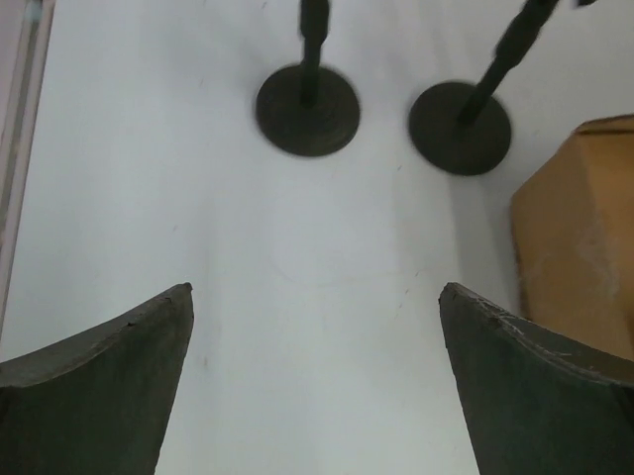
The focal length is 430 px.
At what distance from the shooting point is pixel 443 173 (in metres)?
0.44

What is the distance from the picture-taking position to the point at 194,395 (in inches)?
14.01

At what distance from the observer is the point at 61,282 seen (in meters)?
0.38

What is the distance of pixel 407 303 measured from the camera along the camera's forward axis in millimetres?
391

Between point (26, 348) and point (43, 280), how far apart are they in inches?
2.34

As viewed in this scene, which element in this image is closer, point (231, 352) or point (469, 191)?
point (231, 352)

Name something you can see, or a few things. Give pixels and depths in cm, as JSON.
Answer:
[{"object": "box", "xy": [631, 228], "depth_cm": 28.5}]

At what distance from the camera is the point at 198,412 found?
352 mm

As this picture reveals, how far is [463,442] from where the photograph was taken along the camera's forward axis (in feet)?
1.16

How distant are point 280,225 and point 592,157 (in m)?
0.26

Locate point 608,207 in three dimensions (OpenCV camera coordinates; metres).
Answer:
(0.202, -0.021, 0.291)

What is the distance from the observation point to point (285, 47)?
18.87 inches

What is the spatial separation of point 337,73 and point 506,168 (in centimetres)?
20.5

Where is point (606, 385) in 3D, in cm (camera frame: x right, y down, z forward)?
(4.3, 2.2, 6.2)

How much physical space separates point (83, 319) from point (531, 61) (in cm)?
54.5

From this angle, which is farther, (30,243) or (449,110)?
(449,110)

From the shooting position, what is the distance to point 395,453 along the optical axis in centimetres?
34.9

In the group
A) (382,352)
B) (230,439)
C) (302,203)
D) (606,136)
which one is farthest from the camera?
(302,203)
